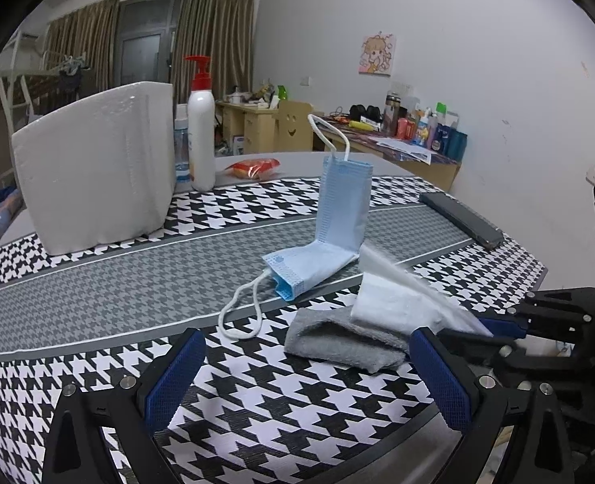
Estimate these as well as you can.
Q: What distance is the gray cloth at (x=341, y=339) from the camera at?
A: ~0.139 meters.
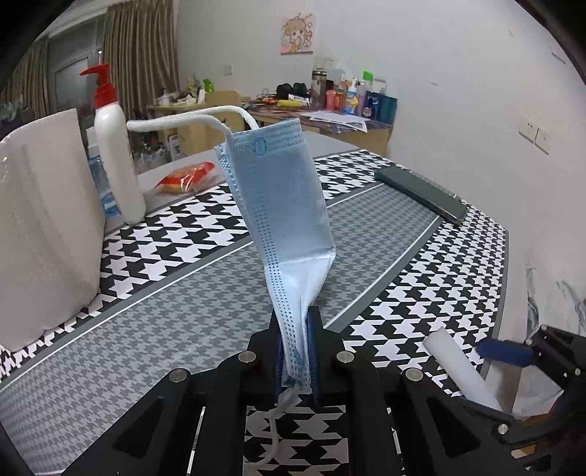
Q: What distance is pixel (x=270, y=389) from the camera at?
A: ~0.066 meters.
